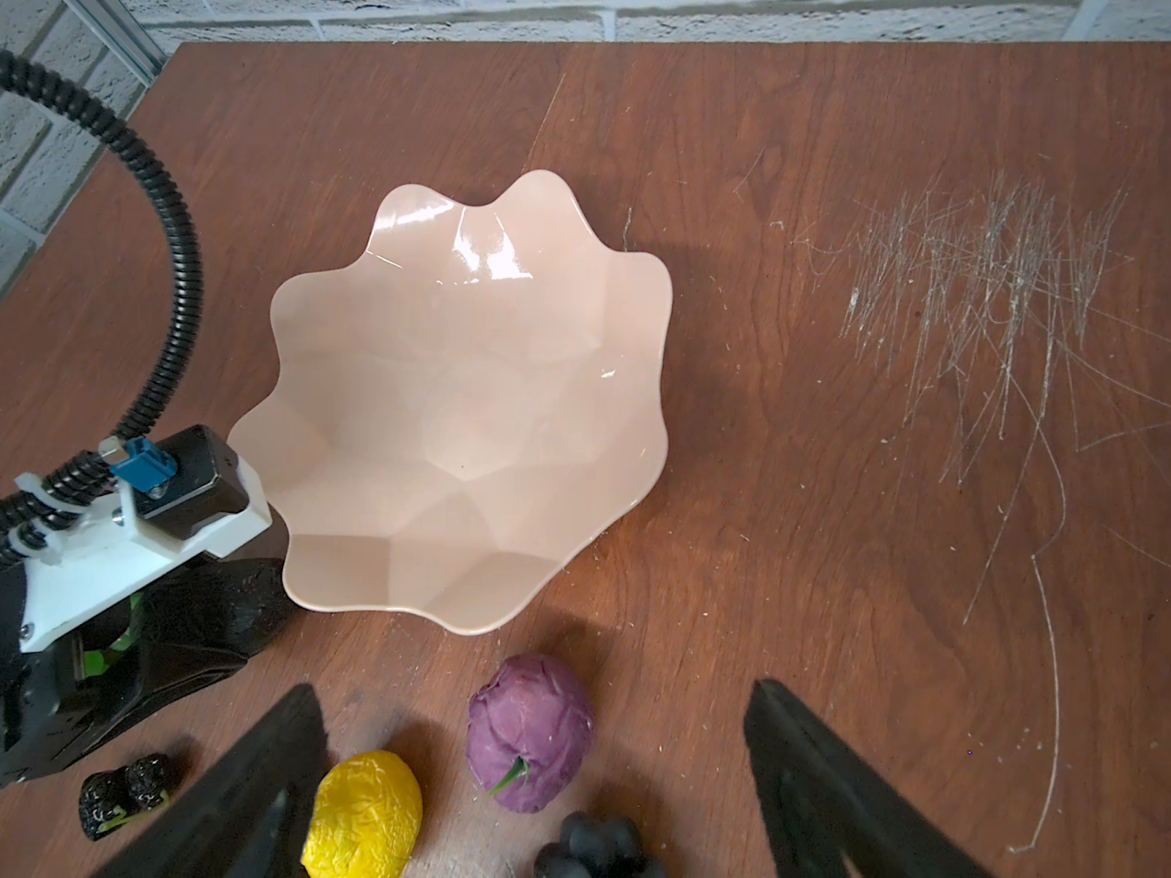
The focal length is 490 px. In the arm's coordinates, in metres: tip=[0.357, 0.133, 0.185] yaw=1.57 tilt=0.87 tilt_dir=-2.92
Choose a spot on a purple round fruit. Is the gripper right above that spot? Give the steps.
Purple round fruit: pixel (528, 730)
Where the gripper would land: (617, 661)
Gap right in the image ≈ -0.035 m
Gap up in the image ≈ -0.023 m
Image right, in the arm's axes = (cos(yaw), sin(yaw)) = (cos(1.57), sin(1.57)) = (0.001, 1.000)
Image up, in the arm's axes = (-sin(yaw), cos(yaw)) = (-1.000, 0.001)
Move = gap right × image right + gap up × image up = -0.035 × (0.001, 1.000) + (-0.023) × (-1.000, 0.001) = (0.023, -0.035) m
New position = tip + move = (0.357, 0.133) + (0.023, -0.035) = (0.380, 0.098) m
Distance to move = √(0.023² + (-0.035)²) = 0.042 m
Lined up (within 0.02 m)? 0.042 ≥ 0.02, so no
